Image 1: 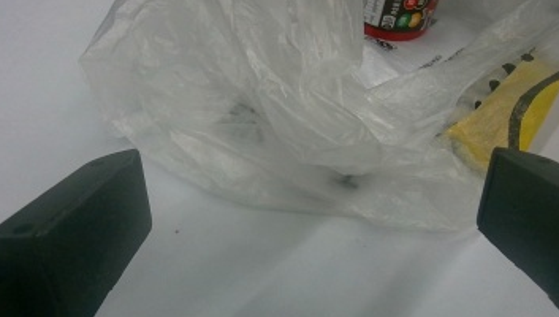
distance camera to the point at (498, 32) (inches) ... 7.1
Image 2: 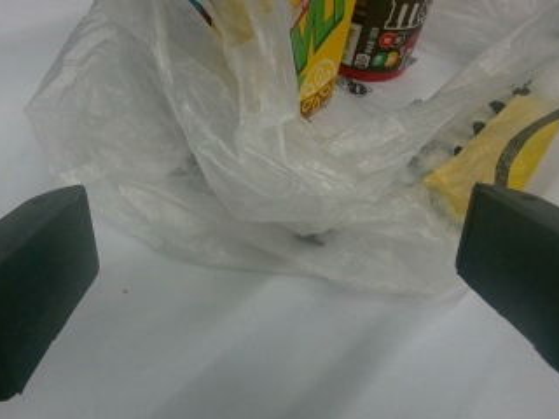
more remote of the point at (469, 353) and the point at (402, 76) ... point at (402, 76)
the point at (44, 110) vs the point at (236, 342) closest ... point at (236, 342)
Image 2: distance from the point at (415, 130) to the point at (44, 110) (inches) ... 6.3
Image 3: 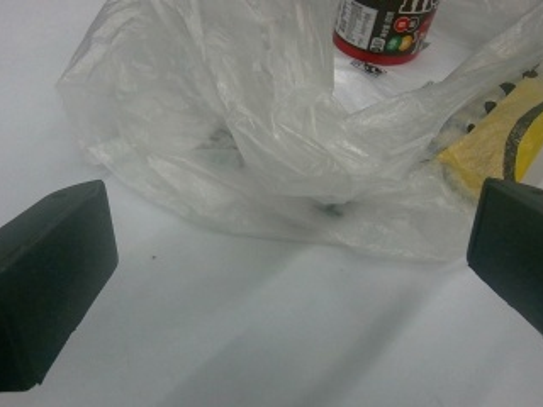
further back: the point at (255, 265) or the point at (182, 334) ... point at (255, 265)
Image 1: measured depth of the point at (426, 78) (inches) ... 5.6
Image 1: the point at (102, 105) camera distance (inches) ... 6.9
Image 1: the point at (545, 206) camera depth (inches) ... 2.4
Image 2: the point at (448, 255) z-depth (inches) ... 6.2
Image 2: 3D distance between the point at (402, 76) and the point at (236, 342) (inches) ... 8.8
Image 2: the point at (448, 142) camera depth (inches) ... 6.9
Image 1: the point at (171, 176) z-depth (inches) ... 6.6
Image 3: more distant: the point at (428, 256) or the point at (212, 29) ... point at (428, 256)
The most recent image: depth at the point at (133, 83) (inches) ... 7.1
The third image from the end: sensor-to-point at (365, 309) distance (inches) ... 5.0
